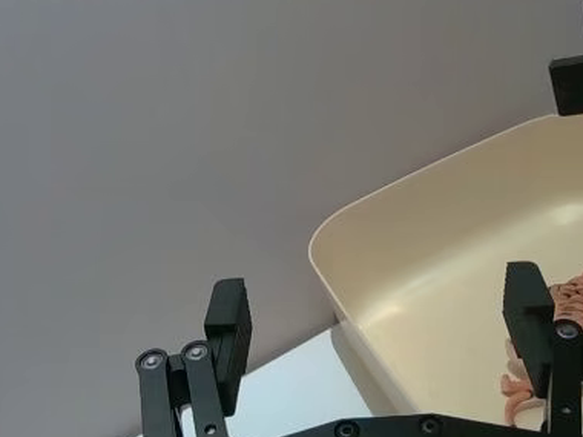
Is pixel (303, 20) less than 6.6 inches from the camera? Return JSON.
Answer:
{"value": false}
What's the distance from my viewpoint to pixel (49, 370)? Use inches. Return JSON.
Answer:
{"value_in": 14.7}
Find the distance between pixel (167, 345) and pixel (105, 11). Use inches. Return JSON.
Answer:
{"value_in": 8.1}
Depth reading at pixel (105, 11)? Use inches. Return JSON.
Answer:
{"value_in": 12.5}
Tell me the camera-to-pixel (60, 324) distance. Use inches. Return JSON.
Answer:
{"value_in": 14.4}
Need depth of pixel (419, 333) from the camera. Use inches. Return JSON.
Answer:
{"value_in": 15.3}
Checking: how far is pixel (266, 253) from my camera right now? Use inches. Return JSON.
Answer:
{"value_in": 16.0}
